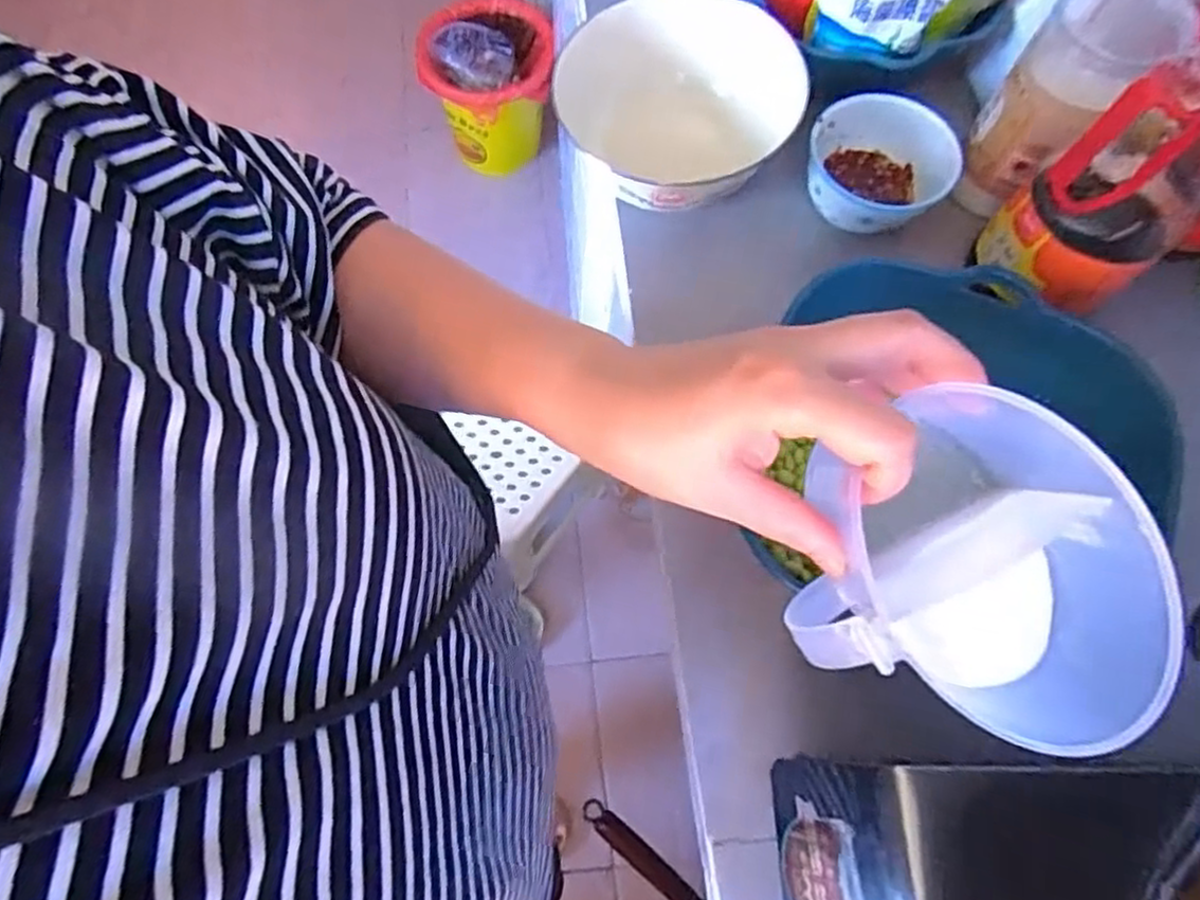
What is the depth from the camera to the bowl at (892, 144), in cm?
61.9
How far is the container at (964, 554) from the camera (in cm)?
28.7
